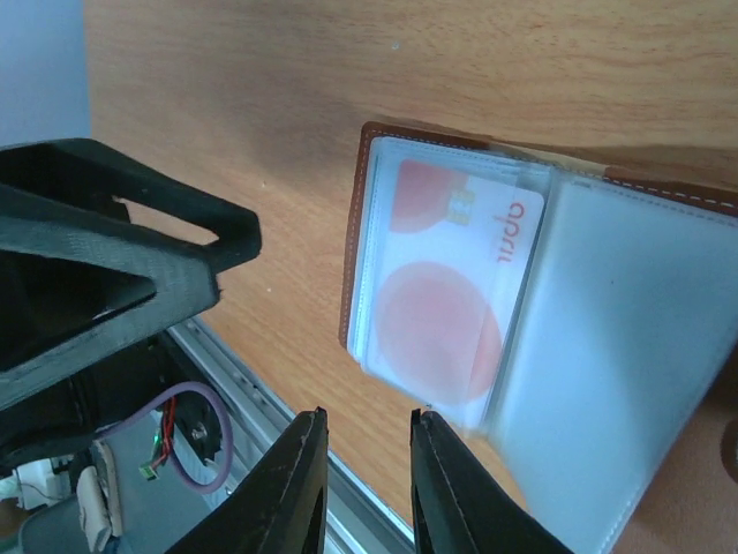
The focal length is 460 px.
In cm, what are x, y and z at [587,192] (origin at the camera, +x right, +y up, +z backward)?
(5.8, 2.1, -11.7)

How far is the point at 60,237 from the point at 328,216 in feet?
0.402

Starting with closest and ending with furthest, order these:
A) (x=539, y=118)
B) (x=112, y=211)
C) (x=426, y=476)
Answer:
(x=426, y=476) < (x=539, y=118) < (x=112, y=211)

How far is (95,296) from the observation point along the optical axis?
154 mm

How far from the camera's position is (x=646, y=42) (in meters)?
0.113

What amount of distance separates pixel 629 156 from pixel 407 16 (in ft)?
0.311

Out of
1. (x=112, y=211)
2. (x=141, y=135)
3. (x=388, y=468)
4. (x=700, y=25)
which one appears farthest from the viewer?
(x=141, y=135)

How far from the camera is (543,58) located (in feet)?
0.432

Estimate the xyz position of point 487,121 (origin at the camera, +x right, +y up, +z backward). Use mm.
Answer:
(40, 50, -148)

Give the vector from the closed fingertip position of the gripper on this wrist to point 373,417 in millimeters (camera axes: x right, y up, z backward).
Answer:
(3, -35, -121)

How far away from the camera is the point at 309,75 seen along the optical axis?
21.0cm

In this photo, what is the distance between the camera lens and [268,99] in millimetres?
238

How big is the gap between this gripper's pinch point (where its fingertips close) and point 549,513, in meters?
0.057

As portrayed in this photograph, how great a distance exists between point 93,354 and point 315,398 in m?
0.147

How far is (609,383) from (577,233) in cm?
3.9

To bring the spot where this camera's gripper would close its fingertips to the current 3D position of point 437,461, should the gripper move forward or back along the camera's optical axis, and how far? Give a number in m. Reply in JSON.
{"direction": "back", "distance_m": 0.025}

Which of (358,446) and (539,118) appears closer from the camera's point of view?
(539,118)

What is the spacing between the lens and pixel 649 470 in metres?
0.088

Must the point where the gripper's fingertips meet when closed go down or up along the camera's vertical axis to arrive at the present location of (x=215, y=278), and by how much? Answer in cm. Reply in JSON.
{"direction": "up", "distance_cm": 3.3}

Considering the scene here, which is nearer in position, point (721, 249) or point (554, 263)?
point (721, 249)

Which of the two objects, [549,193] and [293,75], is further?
[293,75]

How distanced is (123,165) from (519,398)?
0.153 m

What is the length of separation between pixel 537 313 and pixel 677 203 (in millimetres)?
49

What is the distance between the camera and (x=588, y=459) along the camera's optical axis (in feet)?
0.340

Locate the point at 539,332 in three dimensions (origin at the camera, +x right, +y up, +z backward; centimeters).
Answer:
(5.1, -1.7, -13.3)

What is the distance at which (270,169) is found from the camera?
24.8 centimetres

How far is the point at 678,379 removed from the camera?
0.279ft
